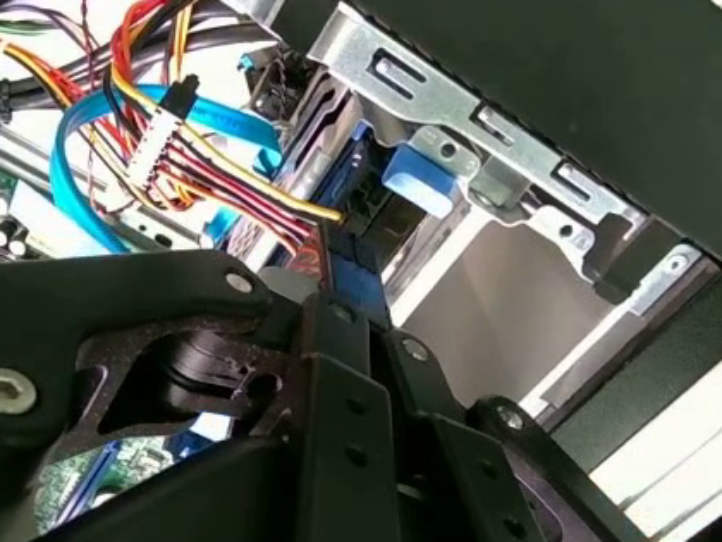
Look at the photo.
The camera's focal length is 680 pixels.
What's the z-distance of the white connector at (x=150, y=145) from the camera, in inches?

~5.7 inches

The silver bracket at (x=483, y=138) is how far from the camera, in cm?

~14.9 centimeters

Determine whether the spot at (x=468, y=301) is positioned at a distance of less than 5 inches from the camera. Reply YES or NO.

NO

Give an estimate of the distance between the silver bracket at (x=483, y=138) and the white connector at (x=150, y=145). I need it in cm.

~7.1 centimeters

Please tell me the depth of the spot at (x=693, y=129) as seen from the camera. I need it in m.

~0.146 meters

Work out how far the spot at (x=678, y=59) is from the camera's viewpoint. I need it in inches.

~5.5 inches

